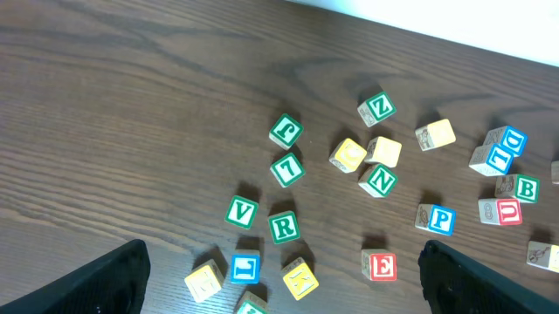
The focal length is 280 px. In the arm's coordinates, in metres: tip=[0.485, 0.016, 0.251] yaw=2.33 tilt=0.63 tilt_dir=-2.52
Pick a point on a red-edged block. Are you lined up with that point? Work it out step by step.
Red-edged block: pixel (509, 210)
Where the gripper would land if lowered vertically: (260, 219)
Gap right in the image ≈ 0.301 m
Gap up in the image ≈ 0.012 m
Image right, in the arm's axes = (cos(yaw), sin(yaw)) = (cos(2.33), sin(2.33)) = (-0.688, 0.725)
Image up, in the arm's axes = (-sin(yaw), cos(yaw)) = (-0.725, -0.688)
Move = gap right × image right + gap up × image up = 0.301 × (-0.688, 0.725) + 0.012 × (-0.725, -0.688) = (-0.216, 0.210) m
New position = tip + move = (0.485, 0.016) + (-0.216, 0.210) = (0.269, 0.226) m
Distance to move = √((-0.216)² + 0.210²) = 0.301 m
Lined up (within 0.02 m)? 0.301 ≥ 0.02, so no
